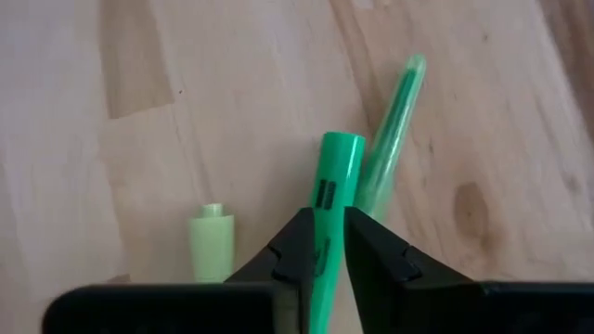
If you stood in front of the camera looking at it, would the thinner green pen at pixel (392, 122) be on your right?
no
Reading the picture downward from its upper edge, which comes last, the thinner green pen at pixel (392, 122) or the bright green marker at pixel (327, 186)?
the bright green marker
If the robot was trying to centre the thinner green pen at pixel (392, 122), did its aim overshoot to the left?
yes
